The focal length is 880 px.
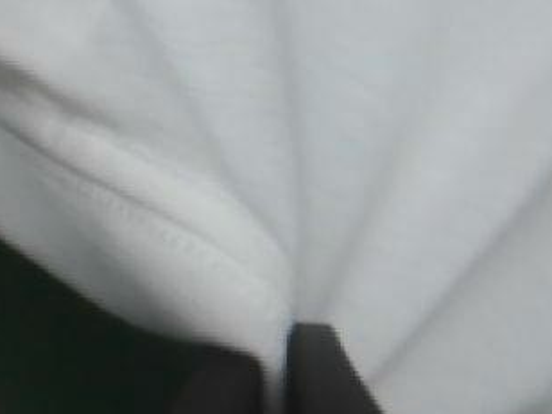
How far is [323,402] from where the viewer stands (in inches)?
3.74

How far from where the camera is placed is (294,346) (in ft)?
0.357

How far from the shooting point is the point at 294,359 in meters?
0.105

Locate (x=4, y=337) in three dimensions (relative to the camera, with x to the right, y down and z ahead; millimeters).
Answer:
(-71, 34, 236)

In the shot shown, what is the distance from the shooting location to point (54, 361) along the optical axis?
0.238 m

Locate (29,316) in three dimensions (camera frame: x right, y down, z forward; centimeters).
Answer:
(-6.5, 2.9, 23.6)

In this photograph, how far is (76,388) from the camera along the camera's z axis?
0.240 m

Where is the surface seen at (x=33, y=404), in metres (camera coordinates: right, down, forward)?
(-0.064, 0.052, 0.239)

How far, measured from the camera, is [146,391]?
242mm

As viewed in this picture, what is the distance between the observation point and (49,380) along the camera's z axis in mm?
239

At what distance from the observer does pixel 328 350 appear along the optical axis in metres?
0.108

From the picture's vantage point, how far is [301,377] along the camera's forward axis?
101 mm
